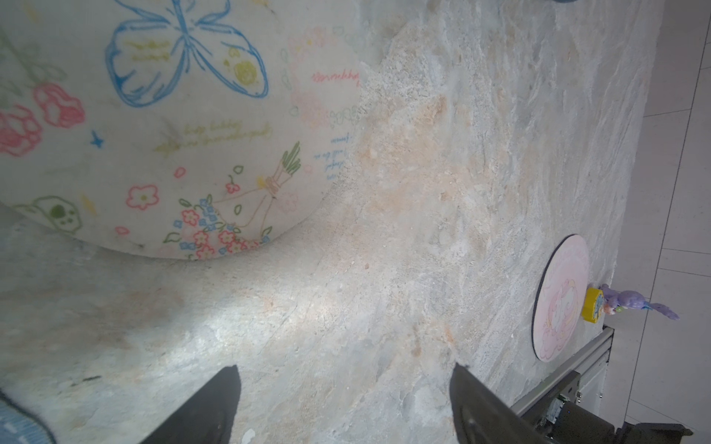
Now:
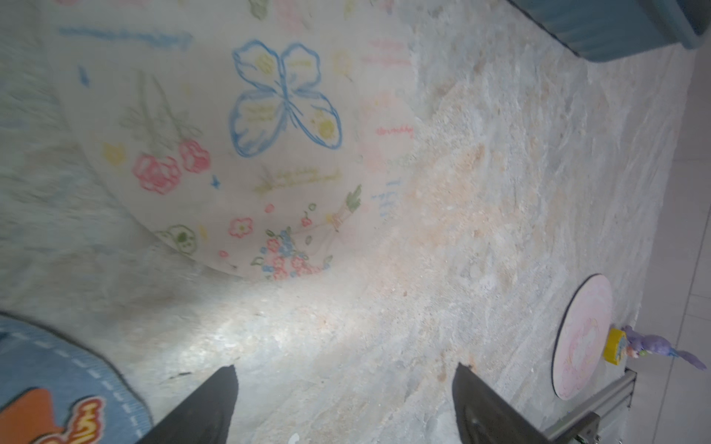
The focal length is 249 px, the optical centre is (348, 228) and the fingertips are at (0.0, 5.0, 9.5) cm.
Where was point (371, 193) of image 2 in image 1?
[313, 152]
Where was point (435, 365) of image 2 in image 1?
[408, 340]
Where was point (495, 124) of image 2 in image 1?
[457, 72]
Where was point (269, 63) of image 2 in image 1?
out of view
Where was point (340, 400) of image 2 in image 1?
[300, 388]
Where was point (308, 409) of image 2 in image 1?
[262, 401]
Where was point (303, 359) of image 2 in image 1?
[249, 347]
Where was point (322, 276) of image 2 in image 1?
[262, 251]
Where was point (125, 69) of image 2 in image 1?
out of view
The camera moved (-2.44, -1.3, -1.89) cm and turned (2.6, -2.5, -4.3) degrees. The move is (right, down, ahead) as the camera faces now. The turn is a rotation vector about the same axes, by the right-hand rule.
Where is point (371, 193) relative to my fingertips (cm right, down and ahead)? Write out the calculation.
In image 1: (313, 152)
Lens distortion: small
Without the rotation = (313, 152) rotated by (-2.6, 2.5, 4.3) degrees = (330, 163)
Shift in x = 330 - 371 = -41 px
Pixels from centre = 330 - 348 = -18 px
Depth = (focal length * move right - pixels from centre * move ahead) / shift = (249 * (-2.44) - (-18) * (-1.89)) / (-41) = (-607.56 - 34.02) / (-41) = -641.58 / (-41) = 15.6 cm
Right of the camera ~ 1.5 cm
Down from the camera ~ -2.0 cm
From the fingertips = (right, down, depth) - fingertips = (1.5, -2.0, 15.6) - (0.0, 5.0, 9.5) = (1.5, -7.0, 6.1) cm
Between the fingers? no
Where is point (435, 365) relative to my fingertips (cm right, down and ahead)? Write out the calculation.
In image 1: (408, 340)
Lens distortion: small
Without the rotation = (408, 340) rotated by (-2.6, 2.5, 4.3) degrees = (412, 360)
Shift in x = 412 - 435 = -23 px
Pixels from centre = 412 - 348 = 64 px
Depth = (focal length * move right - pixels from centre * move ahead) / shift = (249 * (-2.44) - 64 * (-1.89)) / (-23) = (-607.56 - (-120.96)) / (-23) = -486.6 / (-23) = 21.2 cm
Right of the camera ~ 7.4 cm
Down from the camera ~ 10.9 cm
From the fingertips = (right, down, depth) - fingertips = (7.4, 10.9, 21.2) - (0.0, 5.0, 9.5) = (7.4, 5.9, 11.7) cm
Between the fingers? no
